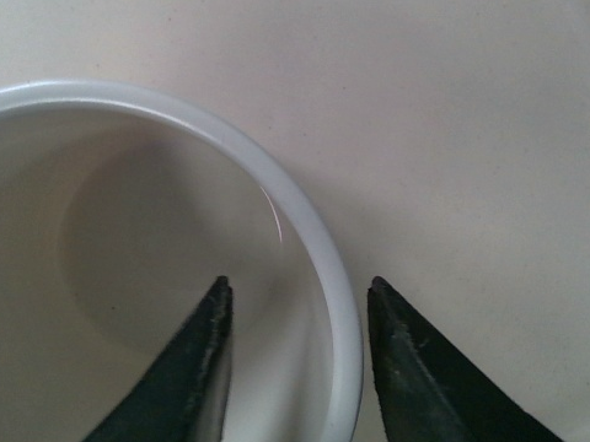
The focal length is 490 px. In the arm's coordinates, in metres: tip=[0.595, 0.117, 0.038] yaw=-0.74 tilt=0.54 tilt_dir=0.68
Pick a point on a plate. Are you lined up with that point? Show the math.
Plate: at (358, 42)
Spot straight below the gripper: (298, 291)
Error right in the picture ~ 0.029 m
Error up in the picture ~ 0.069 m
Picture right, in the arm's axes = (cos(yaw), sin(yaw)) = (cos(-0.74), sin(-0.74)) = (0.738, -0.674)
Picture up, in the arm's axes = (-sin(yaw), cos(yaw)) = (0.674, 0.738)
Move = error right * picture right + error up * picture up = 0.029 * (0.738, -0.674) + 0.069 * (0.674, 0.738) = (0.068, 0.031) m
Target = tip + move = (0.595, 0.117) + (0.068, 0.031) = (0.663, 0.148) m
Length of the move = sqrt(0.068**2 + 0.031**2) = 0.075 m
Lined up (within 0.02 m)? 0.075 >= 0.02, so no
